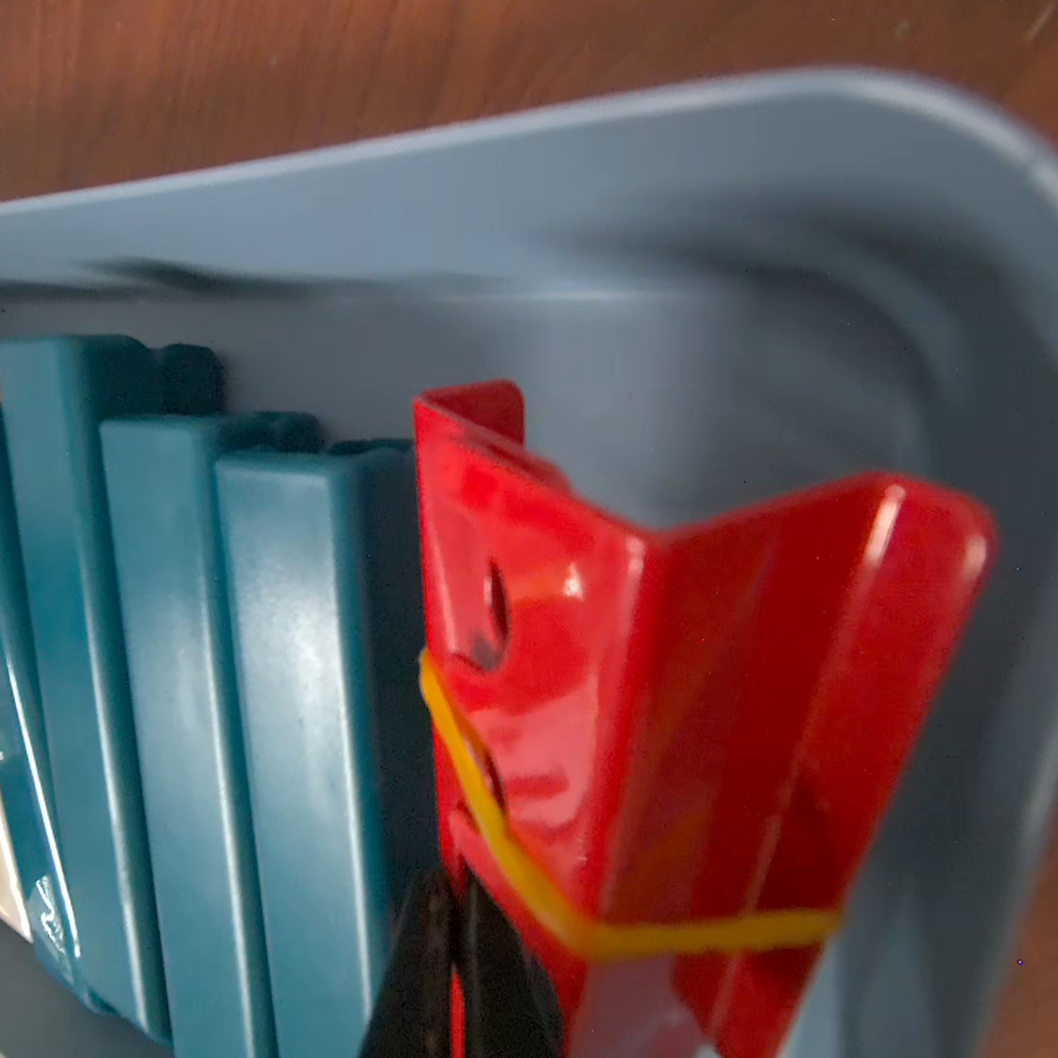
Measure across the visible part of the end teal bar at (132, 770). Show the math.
Real size ≈ 13.3 cm
Edges: (74, 336), (169, 1039)
Size in pixels = √((169 − 74)² + (1039 − 336)²) = 709 px
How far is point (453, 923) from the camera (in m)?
0.081
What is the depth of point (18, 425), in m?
0.116
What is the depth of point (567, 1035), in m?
0.067
